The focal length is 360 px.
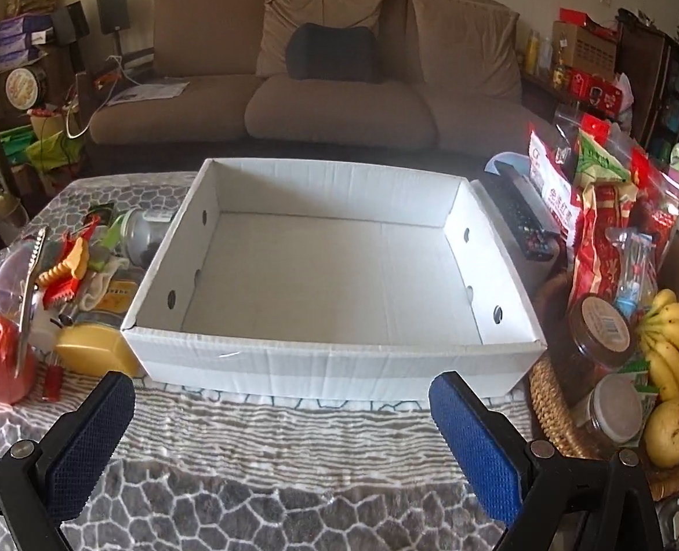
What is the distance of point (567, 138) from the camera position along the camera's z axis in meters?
0.550

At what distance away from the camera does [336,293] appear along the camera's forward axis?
0.453 m

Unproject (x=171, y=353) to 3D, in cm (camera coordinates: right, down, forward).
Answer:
(-14.5, 6.9, 28.2)

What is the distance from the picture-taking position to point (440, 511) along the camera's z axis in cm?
26.9

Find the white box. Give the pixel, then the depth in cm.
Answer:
(332, 353), 27.8 cm

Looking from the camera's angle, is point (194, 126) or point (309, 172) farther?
point (194, 126)

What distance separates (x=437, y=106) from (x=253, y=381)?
3.836ft

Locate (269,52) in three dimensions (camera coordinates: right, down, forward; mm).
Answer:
(-258, -925, 1250)

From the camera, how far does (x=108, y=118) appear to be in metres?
0.971

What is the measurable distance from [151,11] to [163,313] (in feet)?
5.888

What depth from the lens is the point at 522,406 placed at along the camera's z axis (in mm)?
354

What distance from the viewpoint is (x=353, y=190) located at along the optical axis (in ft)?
1.703

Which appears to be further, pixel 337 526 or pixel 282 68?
pixel 282 68

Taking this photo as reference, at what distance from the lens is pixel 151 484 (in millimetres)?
255

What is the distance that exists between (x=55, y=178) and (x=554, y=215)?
1736mm

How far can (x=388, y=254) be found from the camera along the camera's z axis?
1.690 ft

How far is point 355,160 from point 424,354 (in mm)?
952

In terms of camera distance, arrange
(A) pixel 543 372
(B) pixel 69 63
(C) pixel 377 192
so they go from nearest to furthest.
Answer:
1. (A) pixel 543 372
2. (C) pixel 377 192
3. (B) pixel 69 63
